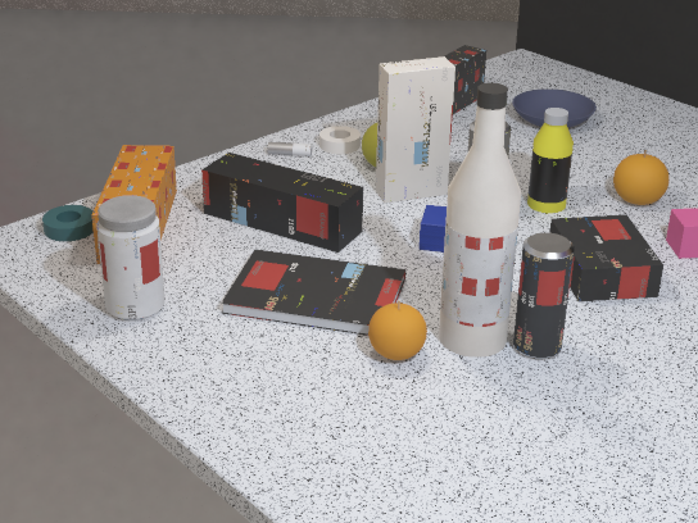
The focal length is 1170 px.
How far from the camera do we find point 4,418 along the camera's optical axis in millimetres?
2234

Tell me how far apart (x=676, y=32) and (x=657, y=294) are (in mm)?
651

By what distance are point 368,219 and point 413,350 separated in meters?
0.342

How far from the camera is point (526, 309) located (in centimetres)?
127.1

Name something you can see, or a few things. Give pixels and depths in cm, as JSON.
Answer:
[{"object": "bottle", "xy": [480, 237], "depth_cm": 122.4}, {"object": "book", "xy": [312, 291], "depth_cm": 138.4}, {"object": "can", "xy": [543, 295], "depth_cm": 125.2}, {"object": "box", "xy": [284, 201], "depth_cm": 150.0}]

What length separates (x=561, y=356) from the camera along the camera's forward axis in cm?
130.3

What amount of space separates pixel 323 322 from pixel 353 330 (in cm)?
3.5

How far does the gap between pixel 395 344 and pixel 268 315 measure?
174 millimetres

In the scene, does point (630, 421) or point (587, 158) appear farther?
point (587, 158)

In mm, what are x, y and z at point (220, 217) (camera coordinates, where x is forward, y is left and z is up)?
(1567, 173, 60)

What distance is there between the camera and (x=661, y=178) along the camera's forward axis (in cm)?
158.2

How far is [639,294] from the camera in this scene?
140.7 centimetres

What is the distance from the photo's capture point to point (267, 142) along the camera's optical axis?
1782mm

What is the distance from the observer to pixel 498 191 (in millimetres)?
1205

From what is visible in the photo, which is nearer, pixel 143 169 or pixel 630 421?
pixel 630 421

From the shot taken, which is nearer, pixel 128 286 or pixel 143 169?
pixel 128 286

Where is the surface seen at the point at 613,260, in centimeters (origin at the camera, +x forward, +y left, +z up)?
(139.6, -31.1, 0.1)

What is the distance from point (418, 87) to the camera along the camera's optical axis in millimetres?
1541
